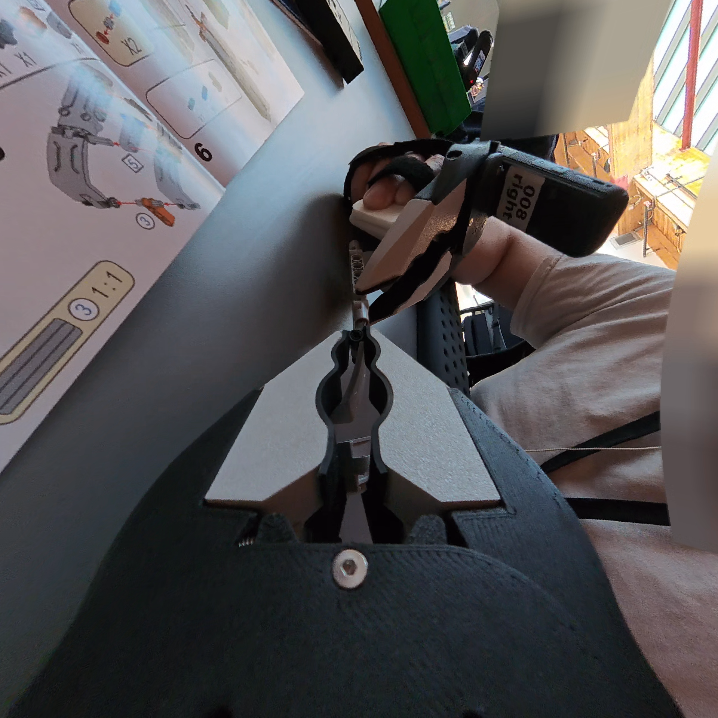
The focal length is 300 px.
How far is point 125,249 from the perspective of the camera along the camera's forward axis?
0.293 ft

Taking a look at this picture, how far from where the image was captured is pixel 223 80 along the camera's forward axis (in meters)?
0.16

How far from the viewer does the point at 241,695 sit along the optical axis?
38 millimetres

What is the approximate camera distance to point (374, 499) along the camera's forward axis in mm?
173

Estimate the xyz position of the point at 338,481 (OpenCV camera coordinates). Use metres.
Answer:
(-0.010, 0.062, 0.152)

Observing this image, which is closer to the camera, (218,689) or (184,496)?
(218,689)

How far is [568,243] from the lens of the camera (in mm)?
210

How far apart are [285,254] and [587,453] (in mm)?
289

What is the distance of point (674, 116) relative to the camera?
15.241 feet

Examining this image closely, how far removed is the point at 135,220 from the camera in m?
0.09

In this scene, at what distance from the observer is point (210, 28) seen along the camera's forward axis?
17.0 centimetres

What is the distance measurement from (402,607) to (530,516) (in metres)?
0.03

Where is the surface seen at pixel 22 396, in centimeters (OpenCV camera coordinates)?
(-7.8, 0.9, 7.0)

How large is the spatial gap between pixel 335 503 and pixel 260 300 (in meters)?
0.11

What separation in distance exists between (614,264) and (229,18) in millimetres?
432

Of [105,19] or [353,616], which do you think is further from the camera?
[105,19]

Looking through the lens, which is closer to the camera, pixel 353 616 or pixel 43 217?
pixel 353 616

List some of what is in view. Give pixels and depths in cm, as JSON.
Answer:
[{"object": "small grey connector", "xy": [361, 313], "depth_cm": 15.4}, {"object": "panel", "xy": [355, 256], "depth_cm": 18.8}]
